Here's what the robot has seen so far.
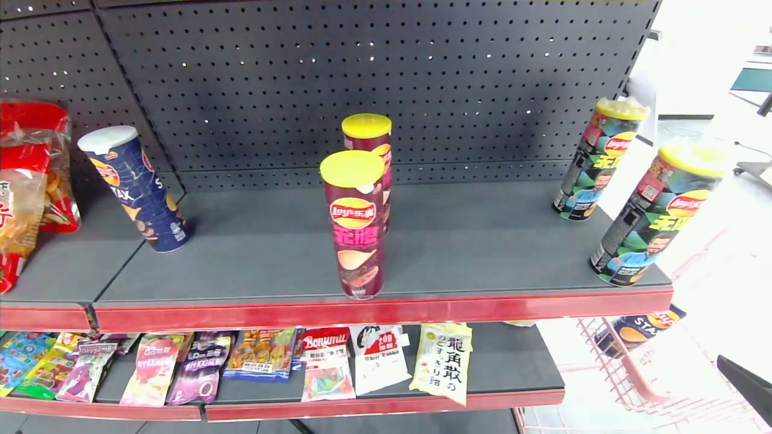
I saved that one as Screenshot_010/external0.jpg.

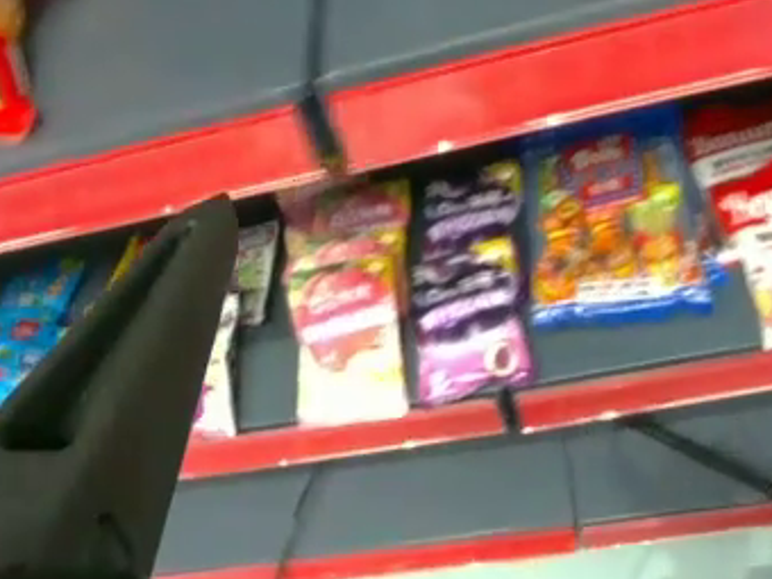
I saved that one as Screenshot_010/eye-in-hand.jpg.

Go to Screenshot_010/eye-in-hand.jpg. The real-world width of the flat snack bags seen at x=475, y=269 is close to 11.4 centimetres.
